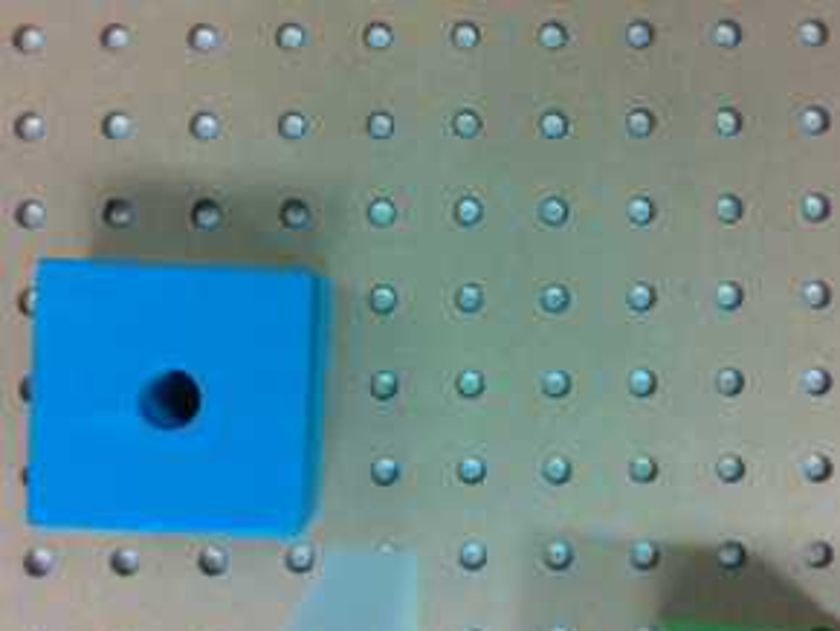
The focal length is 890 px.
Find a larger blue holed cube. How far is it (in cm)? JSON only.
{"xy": [172, 395], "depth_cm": 24.7}
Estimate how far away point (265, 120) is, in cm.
26.0
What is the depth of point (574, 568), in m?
0.064
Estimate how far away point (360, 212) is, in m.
0.260
